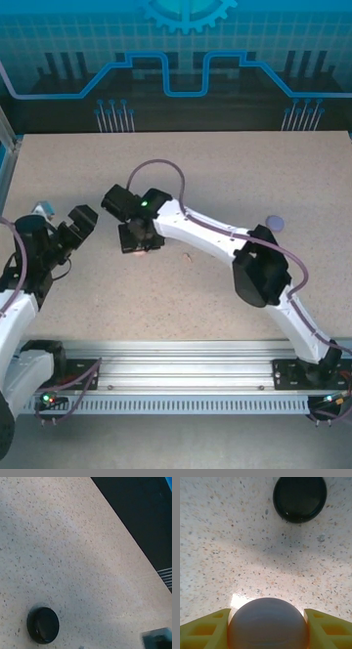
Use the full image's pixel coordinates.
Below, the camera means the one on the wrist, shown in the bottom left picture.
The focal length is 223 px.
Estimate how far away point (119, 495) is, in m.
0.558
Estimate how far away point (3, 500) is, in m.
0.304
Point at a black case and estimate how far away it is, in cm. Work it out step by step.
Pixel: (44, 625)
Edge pixels: (42, 607), (42, 644)
Span in pixels = 644 − 607 = 37 px
True span ≈ 4.7 cm
Depth = focal length × true span / span in pixels = 223 × 4.7 / 37 = 28.3 cm
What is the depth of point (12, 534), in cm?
30.5
